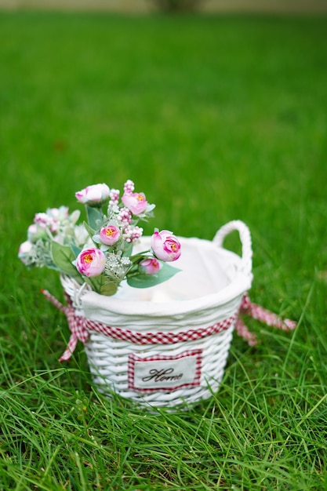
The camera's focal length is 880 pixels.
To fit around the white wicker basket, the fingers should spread 20.4 cm.
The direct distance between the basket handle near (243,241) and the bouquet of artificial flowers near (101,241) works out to 20.9 cm.
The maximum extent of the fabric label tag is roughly 8.0 cm.
